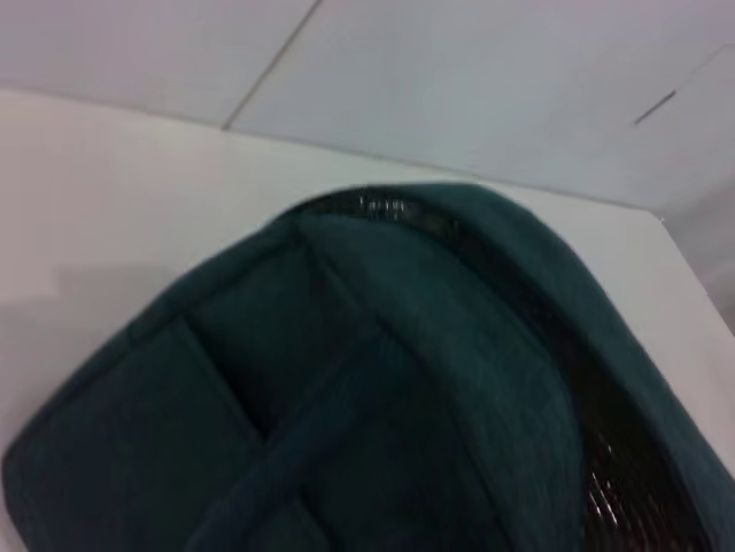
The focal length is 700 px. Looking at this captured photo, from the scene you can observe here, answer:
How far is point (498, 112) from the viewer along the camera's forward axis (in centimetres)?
52.4

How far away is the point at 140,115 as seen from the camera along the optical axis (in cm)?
39.5

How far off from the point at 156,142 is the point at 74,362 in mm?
151

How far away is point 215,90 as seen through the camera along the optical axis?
0.400 metres

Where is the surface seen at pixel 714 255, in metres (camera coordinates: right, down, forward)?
(0.571, -0.037, 1.137)

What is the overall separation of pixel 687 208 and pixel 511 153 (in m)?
0.408

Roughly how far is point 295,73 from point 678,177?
1.750 ft

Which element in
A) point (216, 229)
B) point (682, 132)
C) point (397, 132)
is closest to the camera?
point (216, 229)

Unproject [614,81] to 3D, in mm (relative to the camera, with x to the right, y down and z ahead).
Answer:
(195, -151, 538)

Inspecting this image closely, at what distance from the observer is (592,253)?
27.64 inches

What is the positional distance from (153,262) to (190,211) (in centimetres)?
4.7

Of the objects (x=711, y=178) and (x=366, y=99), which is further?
(x=711, y=178)

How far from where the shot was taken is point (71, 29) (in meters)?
0.330

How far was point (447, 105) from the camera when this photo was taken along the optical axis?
493 millimetres

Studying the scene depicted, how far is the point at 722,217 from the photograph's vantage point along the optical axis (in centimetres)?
96.9

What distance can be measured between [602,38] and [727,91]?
208mm

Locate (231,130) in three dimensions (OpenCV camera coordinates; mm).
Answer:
(-80, -93, 439)

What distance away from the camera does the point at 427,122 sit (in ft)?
1.659

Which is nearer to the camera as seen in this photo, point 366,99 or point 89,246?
point 89,246

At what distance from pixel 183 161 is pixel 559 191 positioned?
43.8 centimetres

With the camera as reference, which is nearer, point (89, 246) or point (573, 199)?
point (89, 246)

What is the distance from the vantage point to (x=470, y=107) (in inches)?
19.85

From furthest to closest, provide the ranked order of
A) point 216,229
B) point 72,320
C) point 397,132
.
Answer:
point 397,132 → point 216,229 → point 72,320
